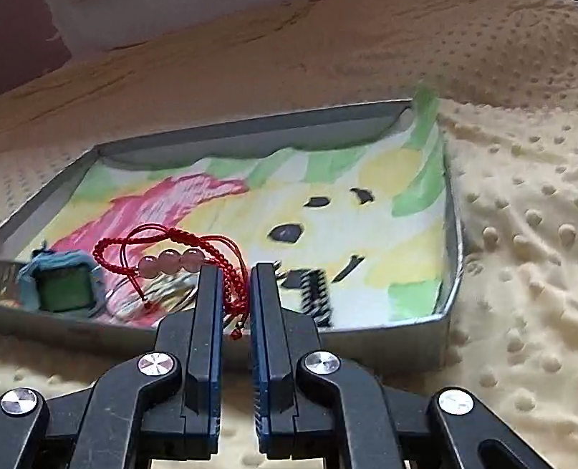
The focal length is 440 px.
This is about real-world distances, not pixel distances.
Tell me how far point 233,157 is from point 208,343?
0.321 meters

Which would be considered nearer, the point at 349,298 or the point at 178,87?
the point at 349,298

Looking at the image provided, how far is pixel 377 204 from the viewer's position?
0.939 feet

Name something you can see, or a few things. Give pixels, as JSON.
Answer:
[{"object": "red cord bracelet", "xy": [168, 250]}]

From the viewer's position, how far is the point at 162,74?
89.5 centimetres

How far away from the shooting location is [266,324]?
0.308 feet

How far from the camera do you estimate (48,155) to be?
509 millimetres

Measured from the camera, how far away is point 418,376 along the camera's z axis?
178mm

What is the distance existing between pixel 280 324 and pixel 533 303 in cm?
15.3

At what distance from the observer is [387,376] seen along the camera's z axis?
0.180 meters

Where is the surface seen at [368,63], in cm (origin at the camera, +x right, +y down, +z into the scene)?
(11.8, -23.8, 58.5)

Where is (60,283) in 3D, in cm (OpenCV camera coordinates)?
(-13.4, 3.3, 23.6)

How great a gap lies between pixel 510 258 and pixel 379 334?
0.324 feet

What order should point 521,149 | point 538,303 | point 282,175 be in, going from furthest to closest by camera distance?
point 282,175 → point 521,149 → point 538,303

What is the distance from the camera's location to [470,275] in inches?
8.63

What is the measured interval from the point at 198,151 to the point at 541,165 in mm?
300

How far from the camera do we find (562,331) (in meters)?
0.171
